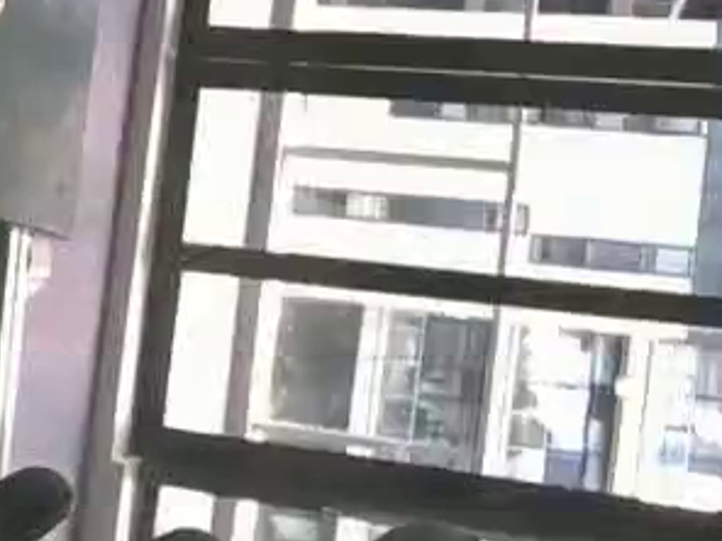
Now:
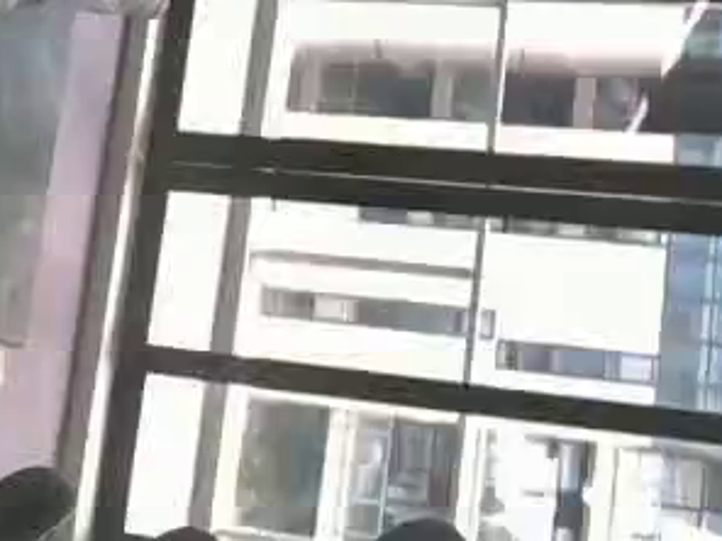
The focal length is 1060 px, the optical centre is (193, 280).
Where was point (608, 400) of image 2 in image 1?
[643, 293]
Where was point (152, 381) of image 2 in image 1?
[188, 279]
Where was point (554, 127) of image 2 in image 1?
[593, 15]
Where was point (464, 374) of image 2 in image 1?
[498, 268]
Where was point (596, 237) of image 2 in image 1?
[633, 127]
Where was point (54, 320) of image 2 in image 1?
[93, 219]
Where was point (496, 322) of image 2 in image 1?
[530, 217]
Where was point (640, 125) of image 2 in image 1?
[681, 10]
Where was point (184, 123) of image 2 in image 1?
[215, 17]
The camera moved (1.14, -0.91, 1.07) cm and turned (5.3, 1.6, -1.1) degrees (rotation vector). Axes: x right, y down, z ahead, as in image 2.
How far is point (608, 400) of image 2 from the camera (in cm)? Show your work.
Match in image 1: (643, 293)
Lens distortion: small
Without the rotation = (643, 293) rotated by (-5.3, -1.6, 1.1) degrees = (610, 399)
Shift in x = 610 - 608 = 2 px, too small to triangulate
Estimated depth ~ 301.2 cm
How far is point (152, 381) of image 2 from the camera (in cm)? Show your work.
Match in image 1: (188, 279)
Lens distortion: small
Without the rotation = (188, 279) rotated by (-5.3, -1.6, 1.1) degrees = (157, 377)
Shift in x = 157 - 152 = 5 px, too small to triangulate
Estimated depth ~ 331.5 cm
